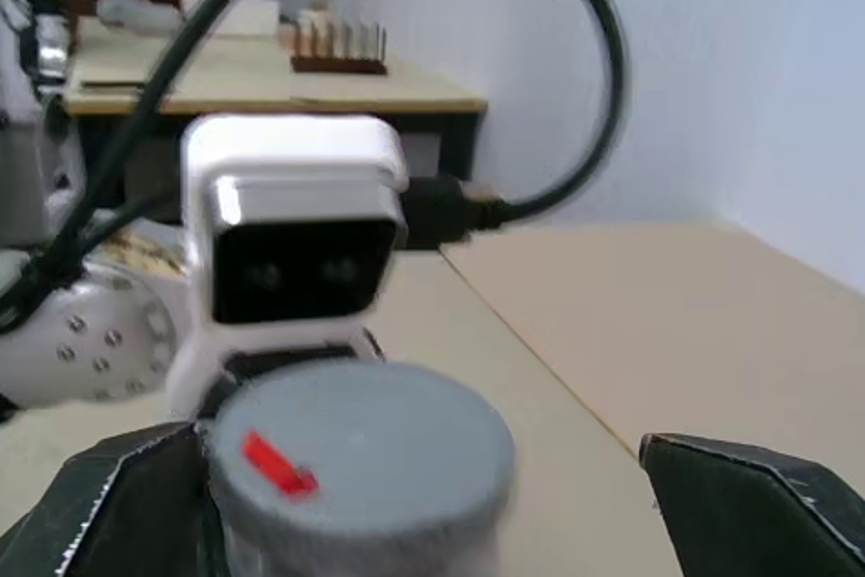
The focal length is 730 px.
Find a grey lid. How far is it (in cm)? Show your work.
Pixel: (407, 452)
Edges: (212, 468), (512, 468)
Span in pixels = 512 − 212 = 300 px
True span ≈ 4.3 cm
Distance = focal length × true span ÷ span in pixels = 730 × 4.3 ÷ 300 = 10.5 cm
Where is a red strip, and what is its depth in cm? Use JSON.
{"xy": [294, 481], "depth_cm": 9.7}
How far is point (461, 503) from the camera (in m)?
0.097
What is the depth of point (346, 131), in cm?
15.7
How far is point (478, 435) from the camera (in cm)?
11.0
